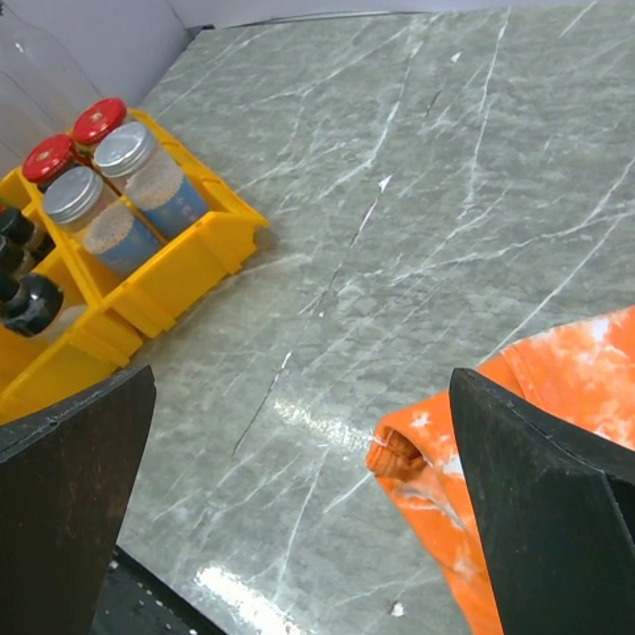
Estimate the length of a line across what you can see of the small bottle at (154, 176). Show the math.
Real span ≈ 5.5 cm
Opposite edges: (129, 198), (173, 160)
Apparent span = √((173 − 129)² + (198 − 160)²) = 58 px
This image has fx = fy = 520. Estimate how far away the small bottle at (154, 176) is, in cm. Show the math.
Depth = focal length × real span / apparent span = 520 × 5.5 / 58 = 49.3 cm
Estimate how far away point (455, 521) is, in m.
0.333
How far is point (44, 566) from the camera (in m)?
0.092
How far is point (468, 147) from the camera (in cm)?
51.9
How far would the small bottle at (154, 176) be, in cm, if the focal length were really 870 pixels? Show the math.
Depth = focal length × real span / apparent span = 870 × 5.5 / 58 = 82.5 cm
